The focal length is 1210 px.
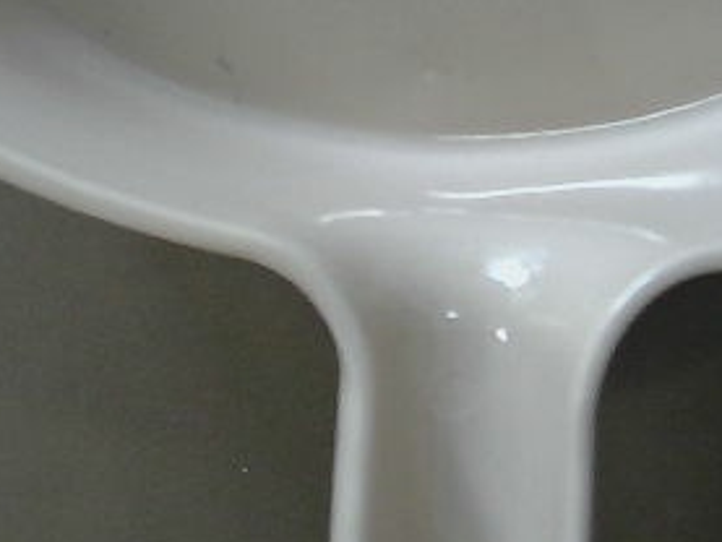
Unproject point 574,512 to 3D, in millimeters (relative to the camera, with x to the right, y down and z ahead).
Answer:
(24, 27, 138)

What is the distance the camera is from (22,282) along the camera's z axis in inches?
8.40

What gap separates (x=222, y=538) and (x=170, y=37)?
3.44 inches

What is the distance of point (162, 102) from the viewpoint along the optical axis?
0.193 m

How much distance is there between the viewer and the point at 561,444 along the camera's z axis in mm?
139

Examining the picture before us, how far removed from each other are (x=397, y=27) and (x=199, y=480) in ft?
0.282

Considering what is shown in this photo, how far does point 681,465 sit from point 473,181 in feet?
0.218

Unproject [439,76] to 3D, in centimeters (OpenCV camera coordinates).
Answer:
(1.3, -3.2, 19.8)

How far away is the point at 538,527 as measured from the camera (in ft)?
0.451

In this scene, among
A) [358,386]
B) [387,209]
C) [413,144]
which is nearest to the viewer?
[358,386]

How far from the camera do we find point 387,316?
14.3cm

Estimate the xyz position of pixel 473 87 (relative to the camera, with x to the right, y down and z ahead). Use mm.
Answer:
(18, -30, 198)

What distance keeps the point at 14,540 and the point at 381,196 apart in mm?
95

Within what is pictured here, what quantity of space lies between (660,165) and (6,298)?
0.373ft

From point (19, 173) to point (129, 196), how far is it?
1.5cm

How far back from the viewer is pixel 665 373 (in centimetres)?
21.0

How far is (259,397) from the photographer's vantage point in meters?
0.214

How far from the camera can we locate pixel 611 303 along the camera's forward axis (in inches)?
5.68

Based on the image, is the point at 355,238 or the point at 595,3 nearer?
the point at 355,238

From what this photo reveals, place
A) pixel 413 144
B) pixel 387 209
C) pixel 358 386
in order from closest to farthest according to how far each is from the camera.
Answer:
pixel 358 386
pixel 387 209
pixel 413 144

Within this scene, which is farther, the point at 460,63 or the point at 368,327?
the point at 460,63

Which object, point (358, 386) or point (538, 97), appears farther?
point (538, 97)

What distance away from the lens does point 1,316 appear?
21.4 centimetres
